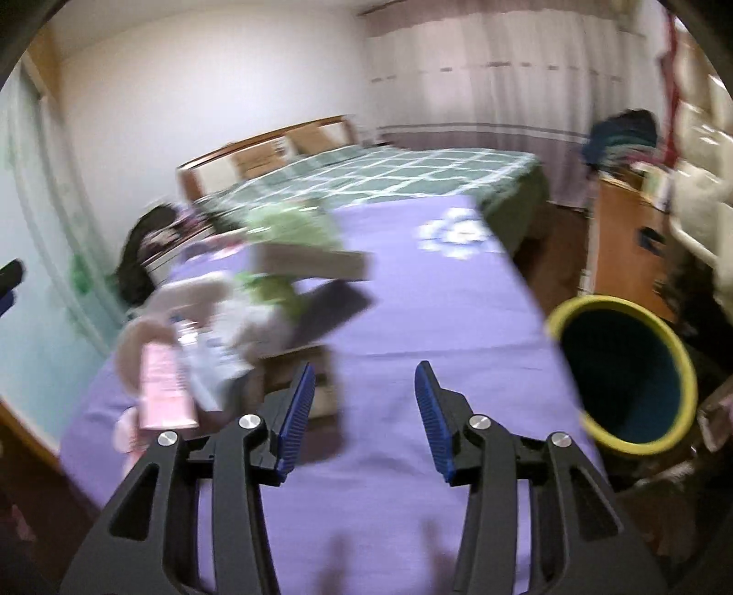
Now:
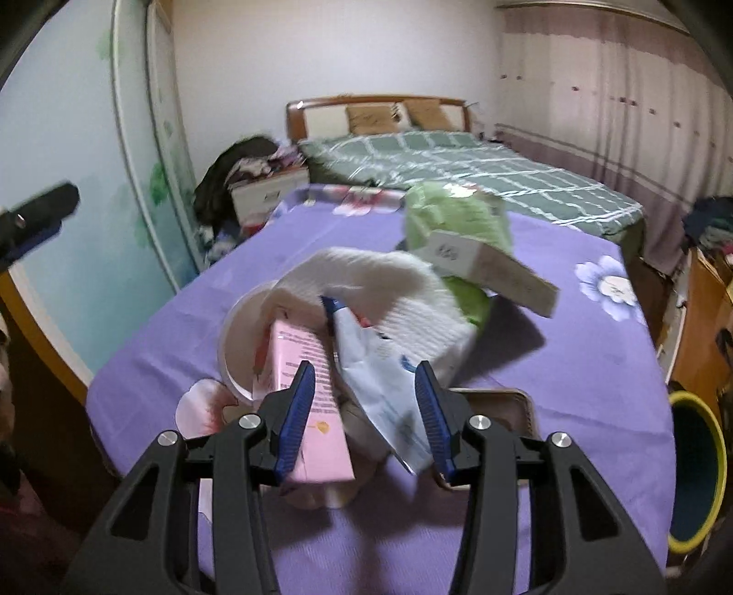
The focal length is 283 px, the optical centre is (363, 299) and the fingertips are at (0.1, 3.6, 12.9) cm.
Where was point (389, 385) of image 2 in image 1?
[213, 363]
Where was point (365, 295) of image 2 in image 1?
[196, 308]
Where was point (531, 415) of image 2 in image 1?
[329, 363]
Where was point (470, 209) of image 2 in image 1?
[296, 218]
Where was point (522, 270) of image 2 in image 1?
[315, 250]
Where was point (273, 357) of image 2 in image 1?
[142, 370]
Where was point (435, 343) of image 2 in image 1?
[236, 324]
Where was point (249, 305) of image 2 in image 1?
[128, 340]
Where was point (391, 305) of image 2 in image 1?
[213, 308]
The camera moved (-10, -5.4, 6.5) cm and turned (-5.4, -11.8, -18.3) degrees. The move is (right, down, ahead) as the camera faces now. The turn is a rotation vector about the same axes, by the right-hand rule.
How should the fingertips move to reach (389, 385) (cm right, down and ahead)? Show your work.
Match in image 1: (213, 363)
Lens distortion: too large to triangulate
Depth ≈ 14.5 cm
Right of the camera ≈ 1.4 cm
Down from the camera ≈ 4.6 cm
From the fingertips = (right, down, depth) - fingertips = (1.4, 4.6, 14.5) - (0.1, 3.6, 12.9) = (1.3, 1.0, 1.6) cm
Would the fingertips close on that exact spot? maybe
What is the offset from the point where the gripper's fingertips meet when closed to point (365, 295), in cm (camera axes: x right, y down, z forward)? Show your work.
Match in image 1: (196, 308)
Lens distortion: too large to triangulate
Depth ≈ 19.7 cm
Right of the camera = (x - centre x) · depth / focal length = (365 - 363) · 19.7 / 283 = 0.1 cm
Down from the camera = (y - centre y) · depth / focal length = (295 - 299) · 19.7 / 283 = -0.3 cm
From the fingertips = (right, down, depth) - fingertips = (0.1, -0.3, 19.7) - (0.1, 3.6, 12.9) = (0.0, -3.9, 6.8) cm
Would the fingertips close on that exact spot? no
